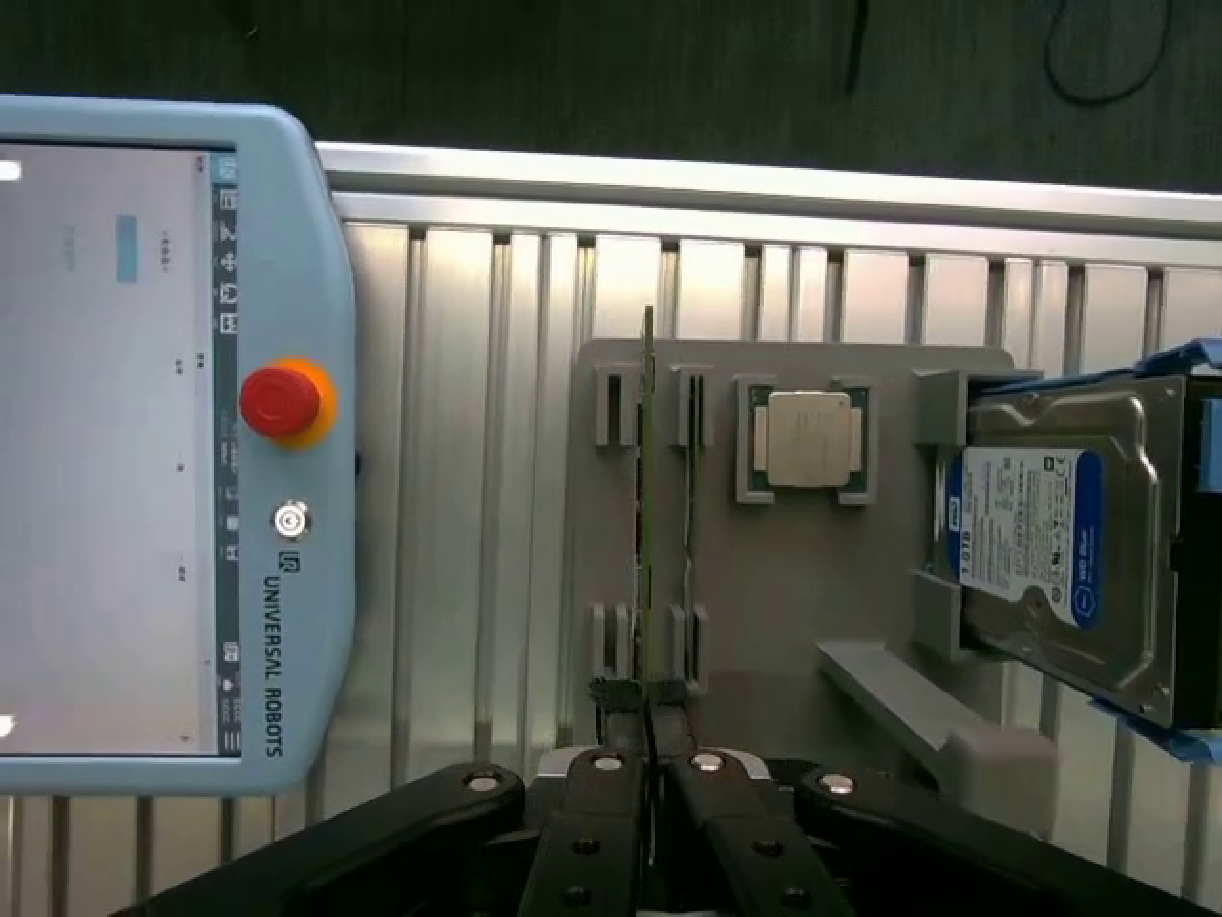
Operator: Can the hand, opened 6.9 centimetres, get around the red button at column 277, row 402? (Y/N)
Robot: Y
Operator: Do you know how wide the square silver processor at column 808, row 425 is?
Robot: 4.0 centimetres
Operator: How far is the square silver processor at column 808, row 425 from me, looking through this camera?
Robot: 34.0 centimetres
